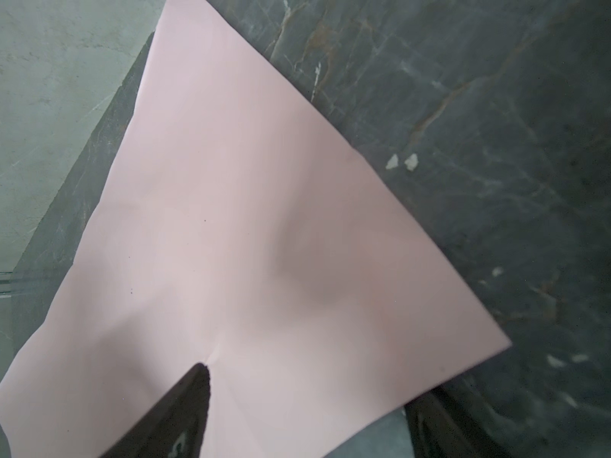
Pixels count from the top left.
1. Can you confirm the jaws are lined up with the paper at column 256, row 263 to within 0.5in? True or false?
false
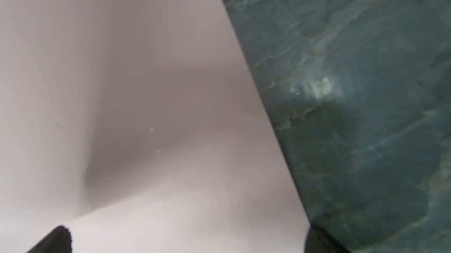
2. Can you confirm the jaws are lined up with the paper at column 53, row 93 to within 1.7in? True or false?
false
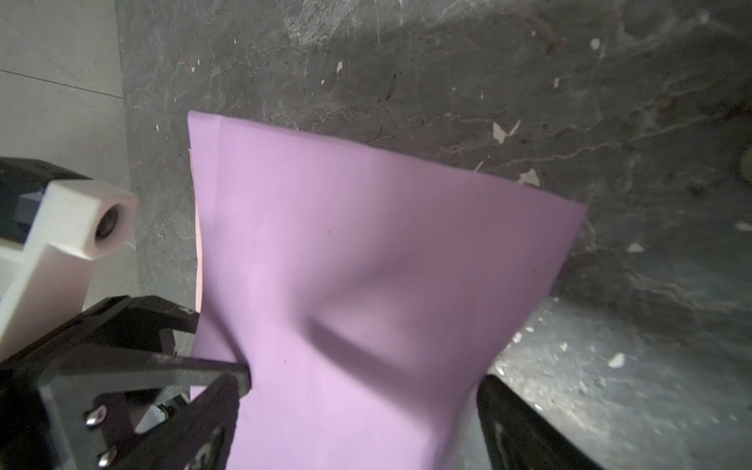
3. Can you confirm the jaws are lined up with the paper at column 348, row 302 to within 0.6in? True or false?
false
